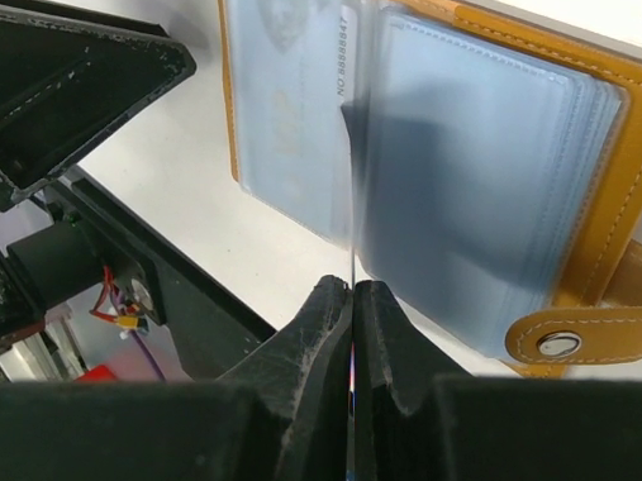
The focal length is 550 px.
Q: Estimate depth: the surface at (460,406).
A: 0.037 m.
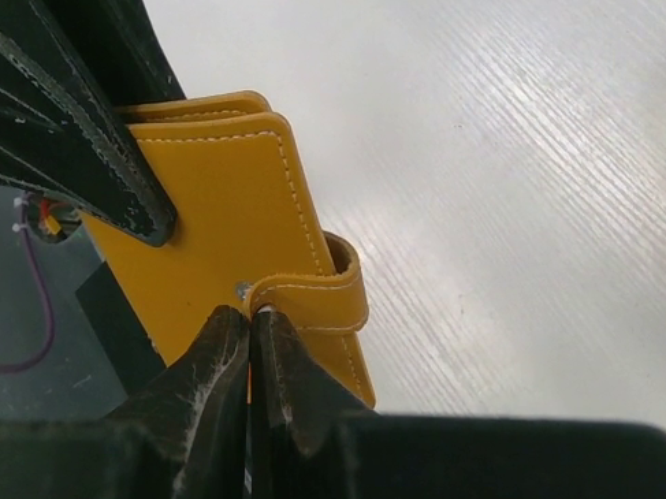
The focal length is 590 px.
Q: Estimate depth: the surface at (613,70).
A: 0.373 m.
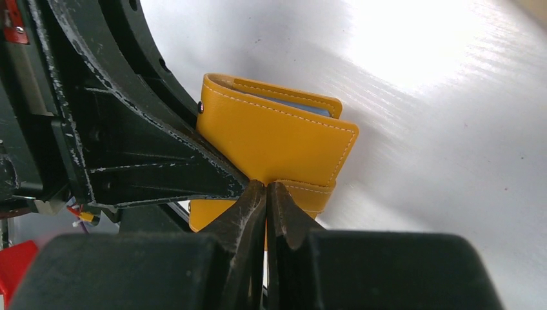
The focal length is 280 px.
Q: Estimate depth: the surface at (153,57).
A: 0.143 m.
